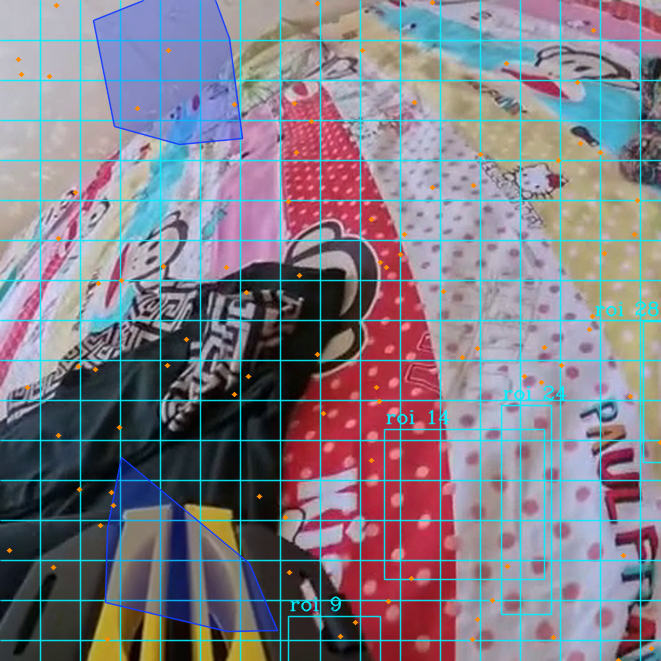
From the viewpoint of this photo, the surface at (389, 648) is 178 mm away.
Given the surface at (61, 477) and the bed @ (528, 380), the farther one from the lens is the surface at (61, 477).
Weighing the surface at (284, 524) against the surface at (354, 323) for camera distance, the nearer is the surface at (284, 524).
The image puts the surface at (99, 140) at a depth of 1514 mm.
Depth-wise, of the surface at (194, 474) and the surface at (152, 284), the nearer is the surface at (194, 474).
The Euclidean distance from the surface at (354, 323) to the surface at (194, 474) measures 170 mm.
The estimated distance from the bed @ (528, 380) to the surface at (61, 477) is 399 mm.
